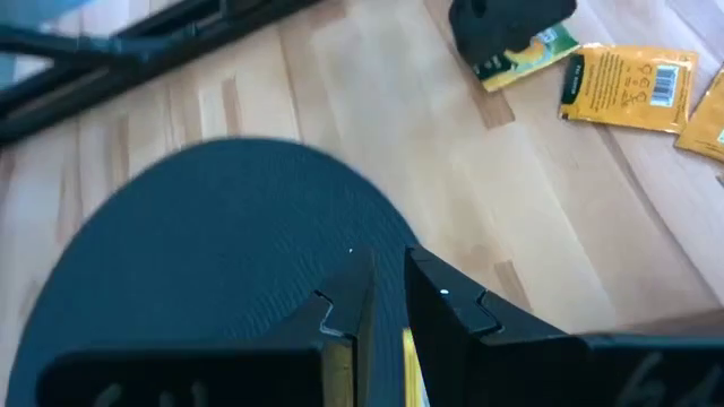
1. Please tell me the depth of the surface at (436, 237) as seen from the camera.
0.260m
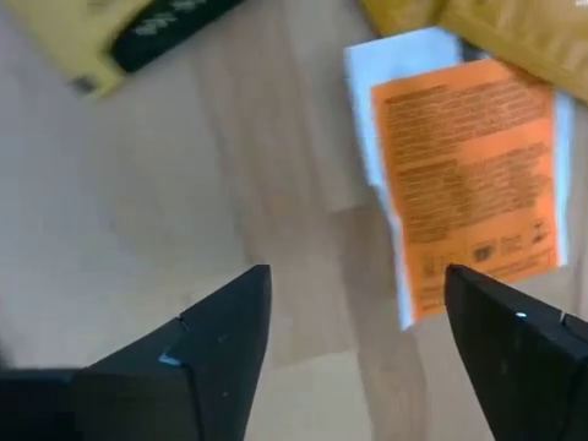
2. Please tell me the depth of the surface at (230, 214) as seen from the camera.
0.111m
